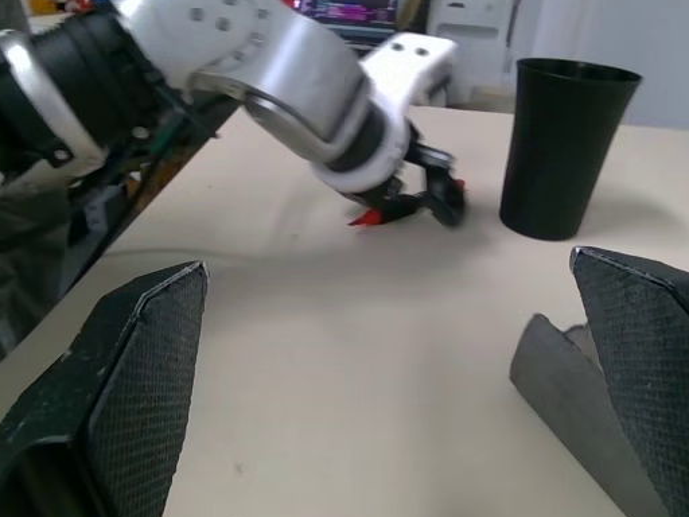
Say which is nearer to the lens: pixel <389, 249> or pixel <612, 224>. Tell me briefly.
Closer: pixel <389, 249>
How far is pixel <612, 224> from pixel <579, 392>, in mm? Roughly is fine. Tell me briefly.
254mm or so.
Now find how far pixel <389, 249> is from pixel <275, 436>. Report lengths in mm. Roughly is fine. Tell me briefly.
Looks like 171mm.
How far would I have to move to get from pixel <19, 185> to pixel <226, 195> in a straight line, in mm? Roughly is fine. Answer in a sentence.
I get 177mm.
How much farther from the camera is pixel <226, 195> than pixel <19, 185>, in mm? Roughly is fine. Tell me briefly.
Roughly 164mm.
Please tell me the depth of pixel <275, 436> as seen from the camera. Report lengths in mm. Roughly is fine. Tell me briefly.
Looks like 218mm.
